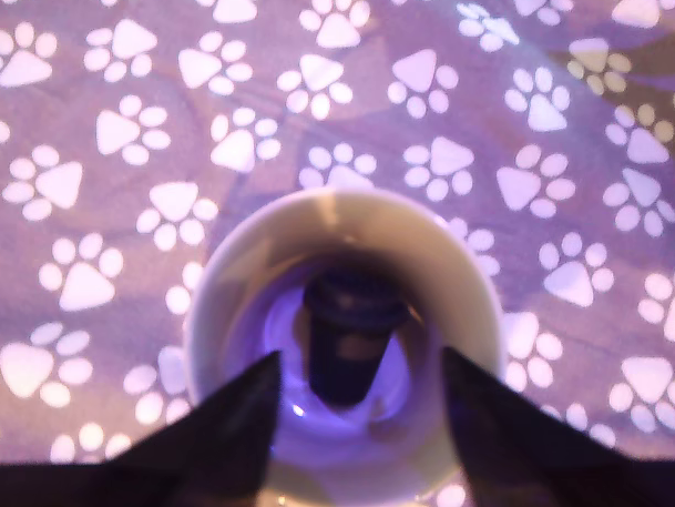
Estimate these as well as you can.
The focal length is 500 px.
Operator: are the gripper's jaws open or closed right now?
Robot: the gripper is open, with a clear gap between its jaws.
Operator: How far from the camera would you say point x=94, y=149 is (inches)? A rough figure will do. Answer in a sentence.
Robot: I'd estimate 9 inches.
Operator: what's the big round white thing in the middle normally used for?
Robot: it's normally used for holding drinks.
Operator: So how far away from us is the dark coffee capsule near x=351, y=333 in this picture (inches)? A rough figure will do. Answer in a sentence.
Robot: The camera is 7 inches from the dark coffee capsule near x=351, y=333.
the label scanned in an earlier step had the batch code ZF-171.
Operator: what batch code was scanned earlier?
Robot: ZF-171
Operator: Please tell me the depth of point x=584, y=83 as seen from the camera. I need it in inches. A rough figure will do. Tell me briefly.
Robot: 10 inches.
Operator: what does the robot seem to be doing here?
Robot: placing a dark object in a cup or taking it out
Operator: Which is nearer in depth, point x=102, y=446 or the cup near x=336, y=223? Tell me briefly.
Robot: Going with the cup near x=336, y=223.
